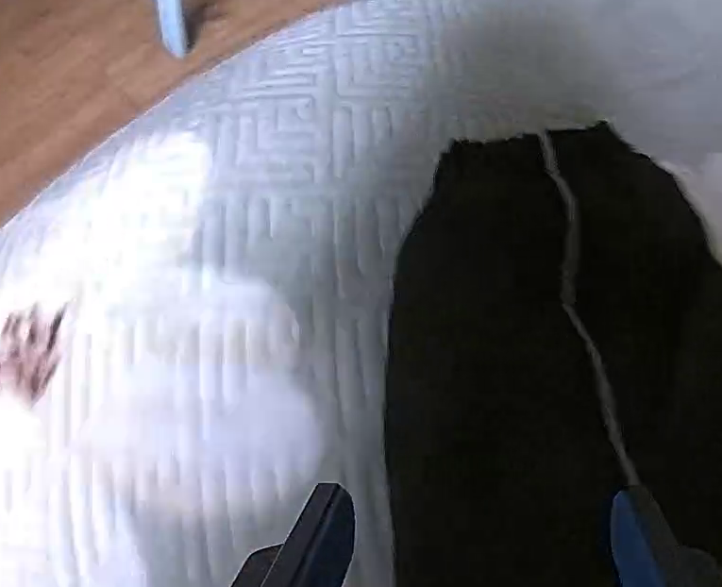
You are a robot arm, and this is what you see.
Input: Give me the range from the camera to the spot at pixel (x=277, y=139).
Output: 23.9 cm or so.
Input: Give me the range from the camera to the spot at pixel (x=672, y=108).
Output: 31.1 cm or so.
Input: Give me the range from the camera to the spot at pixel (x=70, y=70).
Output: 100.5 cm or so.
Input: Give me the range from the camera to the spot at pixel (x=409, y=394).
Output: 20.3 cm or so.
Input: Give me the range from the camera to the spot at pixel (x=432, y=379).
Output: 20.2 cm or so.
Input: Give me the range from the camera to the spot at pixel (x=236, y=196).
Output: 22.5 cm or so.
